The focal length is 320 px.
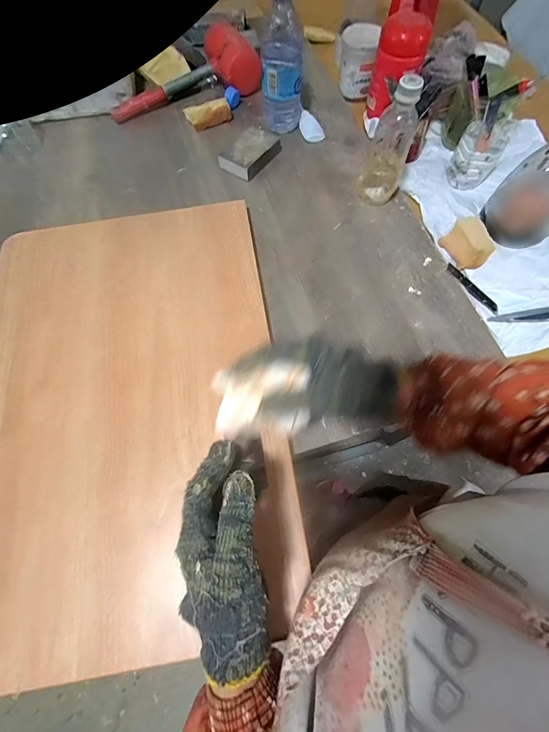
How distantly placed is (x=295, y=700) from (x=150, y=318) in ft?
1.354

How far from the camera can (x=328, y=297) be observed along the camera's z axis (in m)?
0.480

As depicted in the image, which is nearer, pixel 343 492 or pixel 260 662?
pixel 260 662

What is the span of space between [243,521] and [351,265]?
16.04 inches

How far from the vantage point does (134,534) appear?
1.123 ft

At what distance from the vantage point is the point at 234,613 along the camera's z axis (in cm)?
21.3

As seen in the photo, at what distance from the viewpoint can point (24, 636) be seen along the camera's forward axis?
312 millimetres

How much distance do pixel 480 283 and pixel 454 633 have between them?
0.475 metres

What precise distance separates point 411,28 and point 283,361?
61.7 cm

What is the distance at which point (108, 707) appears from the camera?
92.5 centimetres

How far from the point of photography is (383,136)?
44.7cm

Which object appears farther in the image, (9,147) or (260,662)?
(9,147)

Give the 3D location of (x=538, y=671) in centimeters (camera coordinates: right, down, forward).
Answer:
(11.2, 12.9, 13.7)

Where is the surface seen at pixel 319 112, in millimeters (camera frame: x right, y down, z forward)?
(89, -498, 635)

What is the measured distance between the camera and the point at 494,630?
0.519 feet

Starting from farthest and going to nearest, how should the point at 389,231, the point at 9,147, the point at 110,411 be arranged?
the point at 9,147
the point at 389,231
the point at 110,411

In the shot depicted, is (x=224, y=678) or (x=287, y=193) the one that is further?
(x=287, y=193)

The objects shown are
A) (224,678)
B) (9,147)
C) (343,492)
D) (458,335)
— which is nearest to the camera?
(224,678)

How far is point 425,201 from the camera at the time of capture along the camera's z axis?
0.548 m

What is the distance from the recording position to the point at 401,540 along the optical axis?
0.232 metres

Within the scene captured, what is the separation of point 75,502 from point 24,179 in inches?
23.43

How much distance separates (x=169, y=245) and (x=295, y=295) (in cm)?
20.6

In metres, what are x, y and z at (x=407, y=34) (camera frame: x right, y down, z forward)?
(0.213, -0.529, 0.517)
